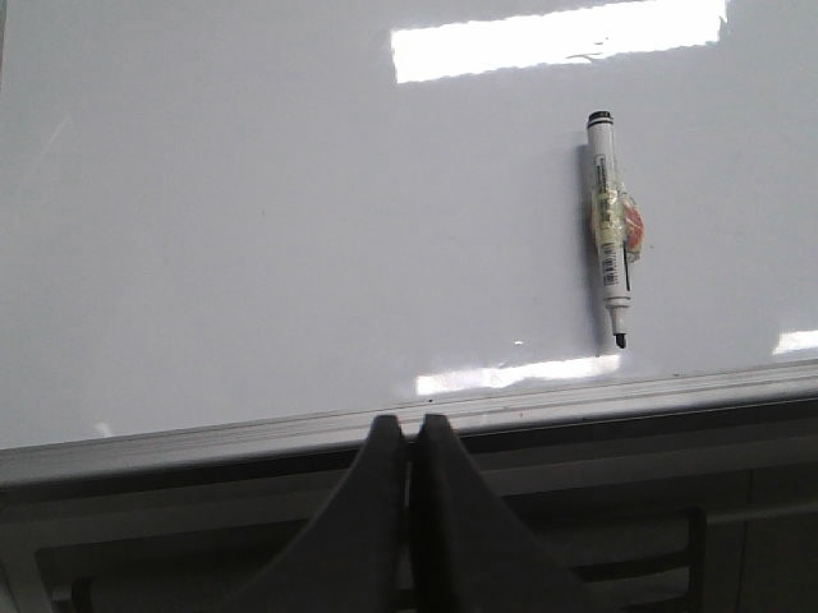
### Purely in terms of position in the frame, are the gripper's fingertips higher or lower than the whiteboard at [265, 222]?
Lower

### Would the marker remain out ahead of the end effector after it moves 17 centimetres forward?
Yes

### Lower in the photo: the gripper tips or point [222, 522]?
Point [222, 522]

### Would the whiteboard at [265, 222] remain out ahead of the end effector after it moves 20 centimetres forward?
Yes

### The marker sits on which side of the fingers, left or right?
Right

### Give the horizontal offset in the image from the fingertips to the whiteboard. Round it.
Left by 8 centimetres

